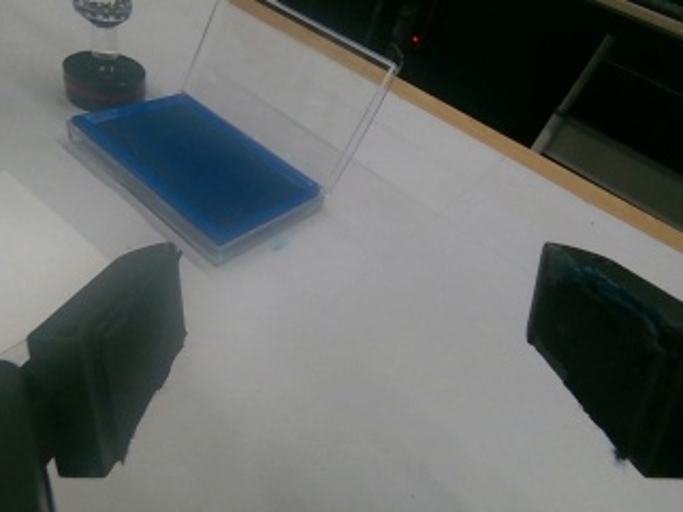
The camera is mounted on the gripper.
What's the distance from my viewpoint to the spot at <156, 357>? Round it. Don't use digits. eight centimetres
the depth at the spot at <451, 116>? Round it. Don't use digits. fifty-two centimetres
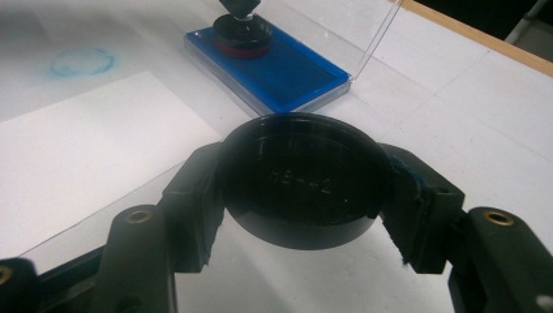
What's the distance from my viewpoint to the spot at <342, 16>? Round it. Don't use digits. thirty-six centimetres
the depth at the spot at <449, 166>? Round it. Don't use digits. twenty-one centimetres
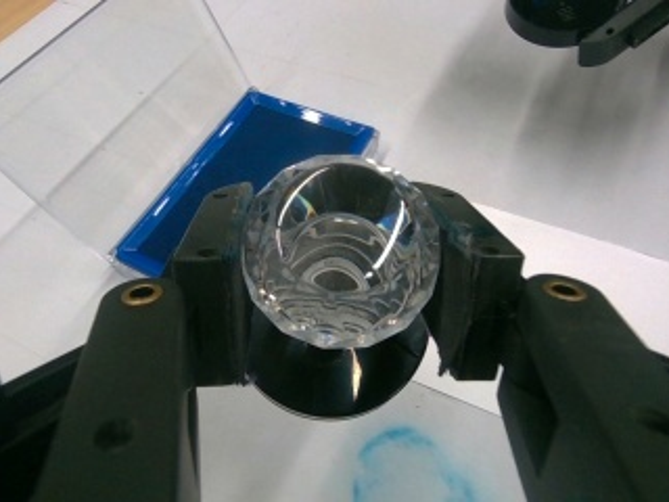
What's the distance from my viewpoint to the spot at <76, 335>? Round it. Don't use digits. twenty-one centimetres
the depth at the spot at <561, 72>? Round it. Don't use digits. thirty-one centimetres
